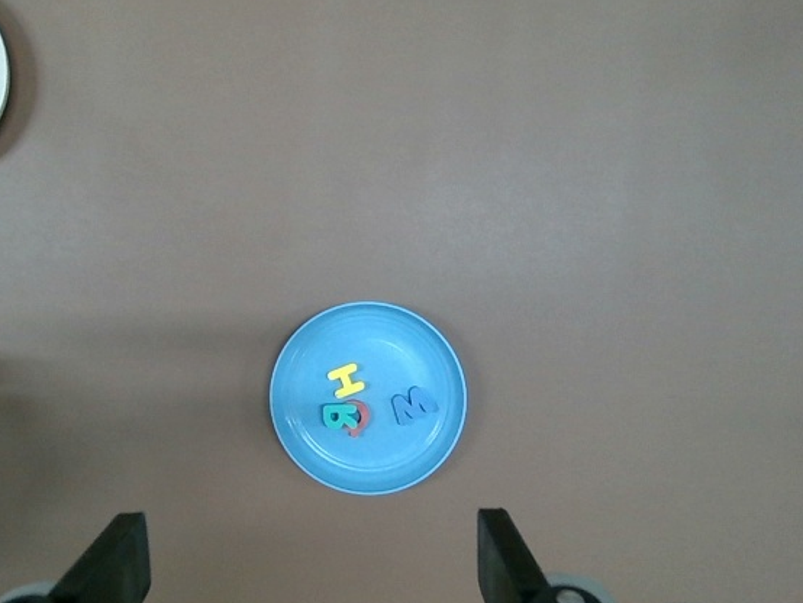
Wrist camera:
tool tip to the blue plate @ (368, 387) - 0.417 metres
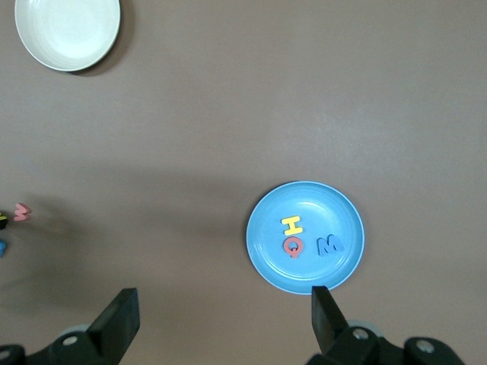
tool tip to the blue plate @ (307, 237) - 0.374 metres
